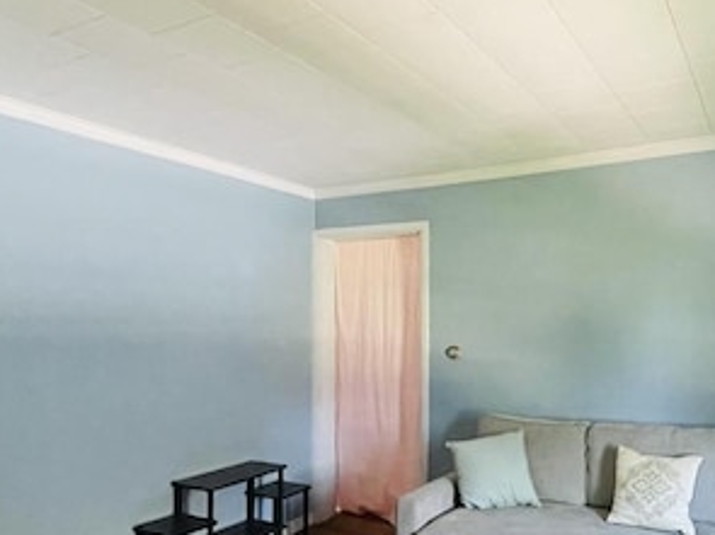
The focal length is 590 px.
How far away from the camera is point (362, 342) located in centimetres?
464

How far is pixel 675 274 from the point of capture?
122 inches

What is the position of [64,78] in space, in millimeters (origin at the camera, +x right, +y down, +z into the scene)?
(-1145, -750, 2644)

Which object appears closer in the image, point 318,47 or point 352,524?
point 318,47

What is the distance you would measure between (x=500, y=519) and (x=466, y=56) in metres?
2.11

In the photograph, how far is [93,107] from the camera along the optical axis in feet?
9.78

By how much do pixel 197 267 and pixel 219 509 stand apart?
1490 mm

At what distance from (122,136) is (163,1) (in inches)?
58.2

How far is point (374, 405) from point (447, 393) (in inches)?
32.2

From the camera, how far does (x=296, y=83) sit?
258cm

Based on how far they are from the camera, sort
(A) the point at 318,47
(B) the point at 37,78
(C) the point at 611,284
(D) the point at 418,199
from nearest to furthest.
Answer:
(A) the point at 318,47 < (B) the point at 37,78 < (C) the point at 611,284 < (D) the point at 418,199

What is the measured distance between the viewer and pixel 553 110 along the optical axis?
2773 millimetres

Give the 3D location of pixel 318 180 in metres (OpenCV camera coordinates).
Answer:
(-0.22, -0.59, 4.27)

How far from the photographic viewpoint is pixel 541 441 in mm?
3125

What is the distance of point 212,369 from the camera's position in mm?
3711

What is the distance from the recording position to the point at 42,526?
2.85 meters

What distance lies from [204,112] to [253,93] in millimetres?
382

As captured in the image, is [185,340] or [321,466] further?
[321,466]

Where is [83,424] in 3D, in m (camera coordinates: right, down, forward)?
(-1.29, 0.79, 3.06)

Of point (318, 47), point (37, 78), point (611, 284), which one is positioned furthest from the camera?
point (611, 284)

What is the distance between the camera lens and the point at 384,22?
202 cm

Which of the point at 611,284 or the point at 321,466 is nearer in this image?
the point at 611,284

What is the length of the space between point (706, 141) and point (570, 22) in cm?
164
